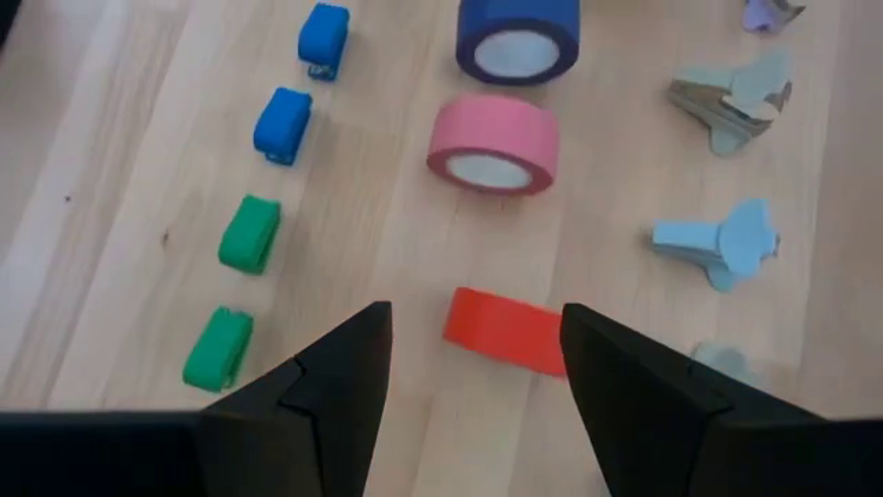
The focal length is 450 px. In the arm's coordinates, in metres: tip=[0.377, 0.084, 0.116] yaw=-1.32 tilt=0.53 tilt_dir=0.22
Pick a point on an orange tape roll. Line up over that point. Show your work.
Orange tape roll: pixel (498, 326)
Spot straight below the gripper: (461, 325)
Gap right in the image ≈ 0.014 m
Gap up in the image ≈ -0.001 m
Image right, in the arm's axes = (cos(yaw), sin(yaw)) = (cos(-1.32), sin(-1.32)) = (0.248, -0.969)
Image up, in the arm's axes = (-sin(yaw), cos(yaw)) = (0.969, 0.248)
Move = gap right × image right + gap up × image up = 0.014 × (0.248, -0.969) + (-0.001) × (0.969, 0.248) = (0.003, -0.014) m
Goal = tip + move = (0.377, 0.084) + (0.003, -0.014) = (0.380, 0.070) m
Distance to move = √(0.003² + (-0.014)²) = 0.014 m
Lined up before moving (within 0.02 m)? 0.014 < 0.02, so yes
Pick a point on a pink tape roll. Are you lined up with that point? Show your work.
Pink tape roll: pixel (494, 133)
Spot straight below the gripper: (461, 325)
Gap right in the image ≈ 0.014 m
Gap up in the image ≈ 0.078 m
Image right, in the arm's axes = (cos(yaw), sin(yaw)) = (cos(-1.32), sin(-1.32)) = (0.248, -0.969)
Image up, in the arm's axes = (-sin(yaw), cos(yaw)) = (0.969, 0.248)
Move = gap right × image right + gap up × image up = 0.014 × (0.248, -0.969) + 0.078 × (0.969, 0.248) = (0.079, 0.006) m
Goal = tip + move = (0.377, 0.084) + (0.079, 0.006) = (0.456, 0.090) m
Distance to move = √(0.079² + 0.006²) = 0.079 m
Lined up (within 0.02 m)? 0.079 ≥ 0.02, so no
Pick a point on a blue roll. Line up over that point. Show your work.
Blue roll: pixel (516, 33)
Spot straight below the gripper: (461, 325)
Gap right in the image ≈ 0.027 m
Gap up in the image ≈ 0.134 m
Image right, in the arm's axes = (cos(yaw), sin(yaw)) = (cos(-1.32), sin(-1.32)) = (0.248, -0.969)
Image up, in the arm's axes = (-sin(yaw), cos(yaw)) = (0.969, 0.248)
Move = gap right × image right + gap up × image up = 0.027 × (0.248, -0.969) + 0.134 × (0.969, 0.248) = (0.137, 0.007) m
Goal = tip + move = (0.377, 0.084) + (0.137, 0.007) = (0.514, 0.091) m
Distance to move = √(0.137² + 0.007²) = 0.137 m
Lined up before moving (within 0.02 m)? 0.137 ≥ 0.02, so no
